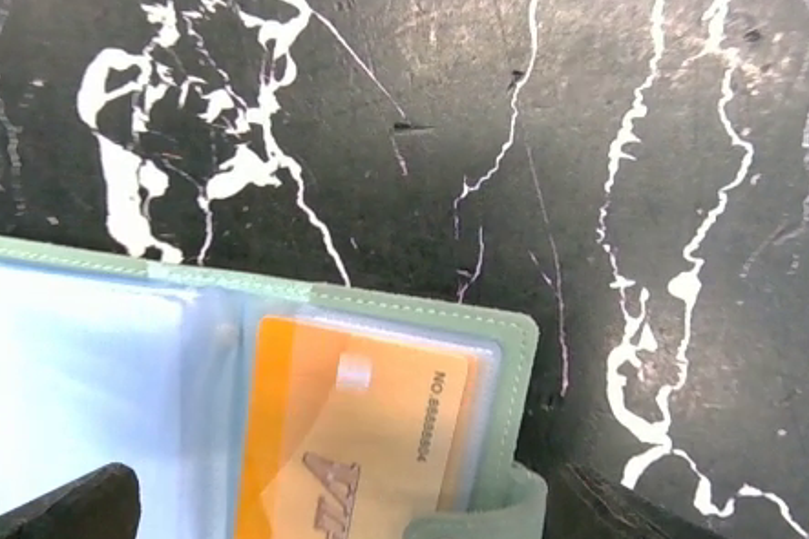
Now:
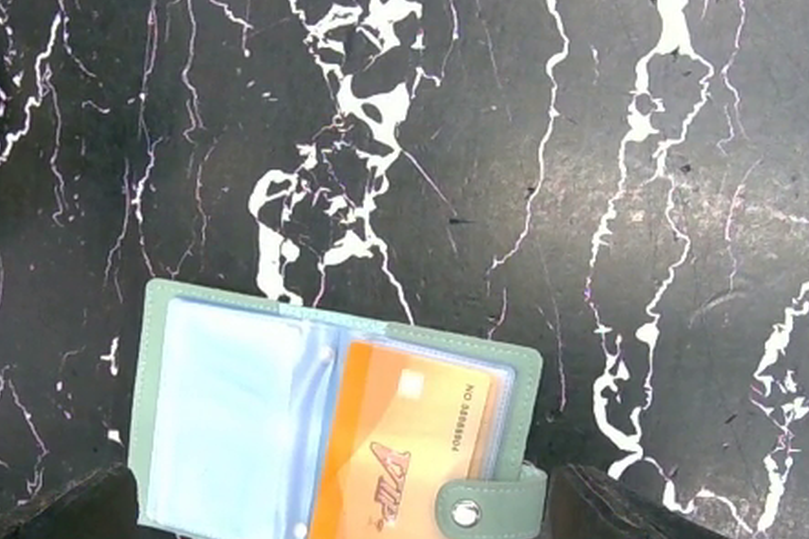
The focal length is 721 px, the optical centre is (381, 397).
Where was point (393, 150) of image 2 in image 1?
[299, 12]
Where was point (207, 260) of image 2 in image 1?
[26, 197]
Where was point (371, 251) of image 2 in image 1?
[278, 176]
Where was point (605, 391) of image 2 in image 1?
[623, 368]
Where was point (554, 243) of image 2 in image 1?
[552, 158]
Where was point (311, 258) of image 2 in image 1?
[187, 190]
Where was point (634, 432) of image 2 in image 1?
[661, 418]
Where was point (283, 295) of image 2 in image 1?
[152, 247]
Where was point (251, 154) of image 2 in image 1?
[69, 22]
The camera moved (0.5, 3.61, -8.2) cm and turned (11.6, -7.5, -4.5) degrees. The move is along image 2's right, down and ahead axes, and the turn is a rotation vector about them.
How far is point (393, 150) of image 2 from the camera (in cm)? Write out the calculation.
In image 1: (299, 12)
Lens distortion: small
Corrected for the turn = (299, 12) rotated by (-11.6, 7.5, 4.5) degrees = (419, 183)
Disparity in y = 183 - 150 = 33 px
Pixels from centre = 183 - 397 = -214 px
Depth = (focal length * move down - pixels from centre * move ahead) / disparity = (721 * 3.61 - (-214) * (-8.2)) / 33 = (2602.81 - 1754.8) / 33 = 848.01 / 33 = 25.7 cm
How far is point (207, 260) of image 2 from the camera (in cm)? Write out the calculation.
In image 1: (26, 197)
Lens distortion: small
Corrected for the turn = (26, 197) rotated by (-11.6, 7.5, 4.5) degrees = (157, 333)
Disparity in y = 333 - 260 = 73 px
Pixels from centre = 333 - 397 = -64 px
Depth = (focal length * move down - pixels from centre * move ahead) / disparity = (721 * 3.61 - (-64) * (-8.2)) / 73 = (2602.81 - 524.8) / 73 = 2078.01 / 73 = 28.5 cm
